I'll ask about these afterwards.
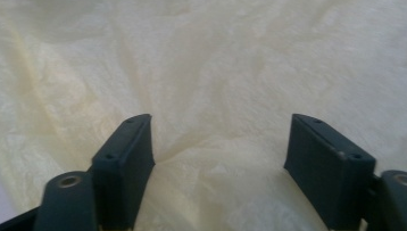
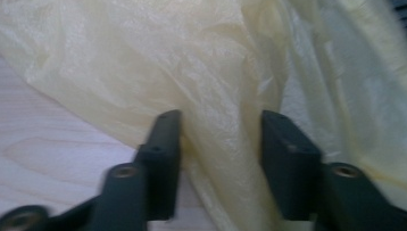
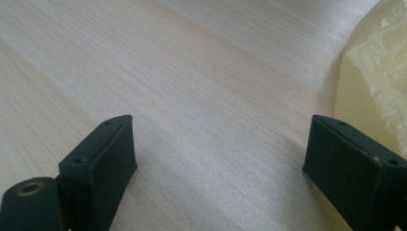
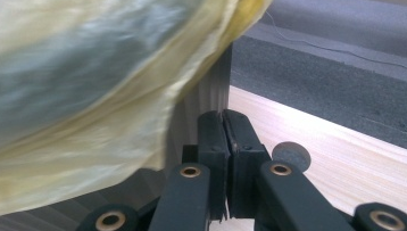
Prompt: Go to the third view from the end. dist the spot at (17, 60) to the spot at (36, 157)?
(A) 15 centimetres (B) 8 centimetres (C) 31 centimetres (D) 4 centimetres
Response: (B) 8 centimetres

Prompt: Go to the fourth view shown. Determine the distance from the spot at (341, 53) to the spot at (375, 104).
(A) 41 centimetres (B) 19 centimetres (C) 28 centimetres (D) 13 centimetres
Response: (A) 41 centimetres

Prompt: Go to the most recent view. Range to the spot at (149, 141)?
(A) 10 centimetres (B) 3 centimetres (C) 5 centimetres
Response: (A) 10 centimetres

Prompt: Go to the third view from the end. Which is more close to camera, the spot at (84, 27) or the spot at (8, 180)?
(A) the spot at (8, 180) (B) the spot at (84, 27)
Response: (A) the spot at (8, 180)

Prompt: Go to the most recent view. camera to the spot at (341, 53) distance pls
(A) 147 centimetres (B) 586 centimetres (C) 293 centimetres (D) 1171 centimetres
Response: (A) 147 centimetres

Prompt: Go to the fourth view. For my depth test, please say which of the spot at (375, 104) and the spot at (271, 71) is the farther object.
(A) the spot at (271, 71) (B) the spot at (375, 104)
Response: (A) the spot at (271, 71)

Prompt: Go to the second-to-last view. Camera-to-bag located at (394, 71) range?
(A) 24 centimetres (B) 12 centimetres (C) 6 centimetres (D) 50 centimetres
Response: (B) 12 centimetres

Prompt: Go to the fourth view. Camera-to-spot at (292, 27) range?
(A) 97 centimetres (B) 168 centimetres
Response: (B) 168 centimetres

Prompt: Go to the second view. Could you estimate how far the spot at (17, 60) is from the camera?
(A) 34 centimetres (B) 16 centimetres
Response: (B) 16 centimetres

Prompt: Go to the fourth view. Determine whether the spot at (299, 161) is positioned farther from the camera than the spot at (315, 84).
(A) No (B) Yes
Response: (A) No

